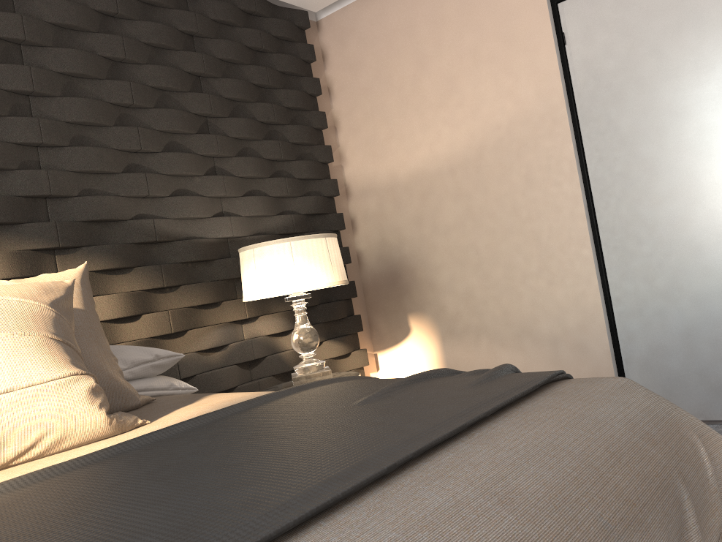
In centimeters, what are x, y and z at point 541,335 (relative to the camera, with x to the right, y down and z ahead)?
(91, 32, 316)

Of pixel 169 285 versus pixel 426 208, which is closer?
pixel 169 285

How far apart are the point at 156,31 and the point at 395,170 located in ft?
4.59

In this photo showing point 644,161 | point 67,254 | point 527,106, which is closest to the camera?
point 67,254

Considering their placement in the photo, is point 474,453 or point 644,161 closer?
point 474,453

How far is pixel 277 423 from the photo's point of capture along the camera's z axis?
1208 mm

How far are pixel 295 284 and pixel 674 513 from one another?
190 cm

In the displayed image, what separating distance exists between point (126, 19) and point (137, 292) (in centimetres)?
122

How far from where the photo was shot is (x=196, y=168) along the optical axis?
306 centimetres

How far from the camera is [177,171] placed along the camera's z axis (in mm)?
2983

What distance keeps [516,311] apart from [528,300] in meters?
0.10

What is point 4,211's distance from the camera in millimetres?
2430

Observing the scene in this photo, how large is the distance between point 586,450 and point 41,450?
1.10 meters

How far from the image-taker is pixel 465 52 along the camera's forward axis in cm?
329

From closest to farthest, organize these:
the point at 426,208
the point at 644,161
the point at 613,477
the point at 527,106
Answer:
the point at 613,477, the point at 644,161, the point at 527,106, the point at 426,208

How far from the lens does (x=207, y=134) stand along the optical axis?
314cm

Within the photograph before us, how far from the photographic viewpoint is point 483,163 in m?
3.29

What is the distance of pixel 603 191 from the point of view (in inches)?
115

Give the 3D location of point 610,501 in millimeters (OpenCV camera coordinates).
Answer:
(348, 322, 872)

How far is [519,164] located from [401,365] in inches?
54.3

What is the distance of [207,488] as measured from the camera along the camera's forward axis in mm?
879

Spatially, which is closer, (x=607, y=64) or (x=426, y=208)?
(x=607, y=64)

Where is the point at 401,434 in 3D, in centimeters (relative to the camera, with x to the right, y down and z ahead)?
(6, 25, 99)
